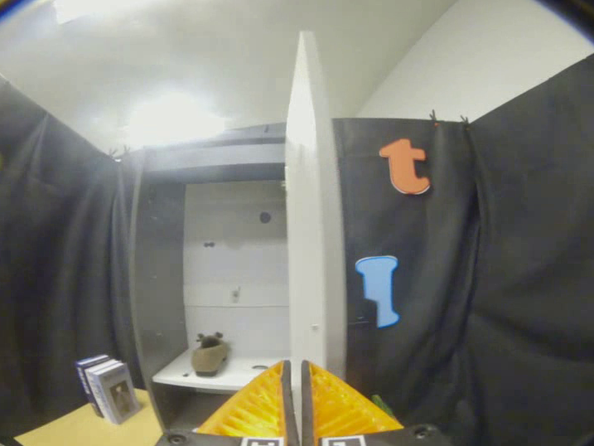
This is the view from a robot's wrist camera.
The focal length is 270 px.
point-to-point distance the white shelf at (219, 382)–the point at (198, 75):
186 centimetres
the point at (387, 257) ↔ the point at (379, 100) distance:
137 centimetres
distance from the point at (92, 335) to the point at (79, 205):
64 centimetres
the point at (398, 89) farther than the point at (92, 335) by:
54 centimetres
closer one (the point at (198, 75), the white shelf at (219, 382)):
the white shelf at (219, 382)
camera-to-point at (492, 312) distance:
67 centimetres
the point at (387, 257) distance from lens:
84 centimetres
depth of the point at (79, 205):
89 centimetres
